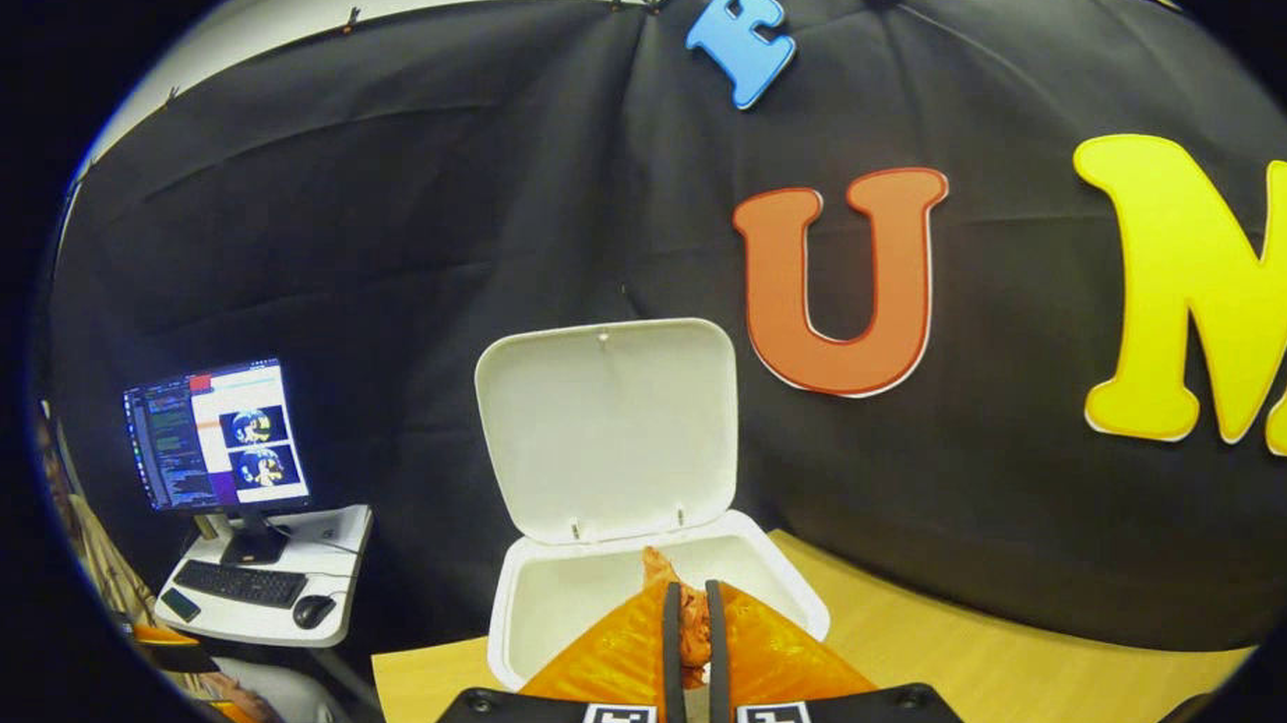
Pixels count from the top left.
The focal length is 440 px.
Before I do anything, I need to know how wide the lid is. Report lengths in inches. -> 7.5 inches.
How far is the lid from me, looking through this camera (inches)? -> 12.4 inches.
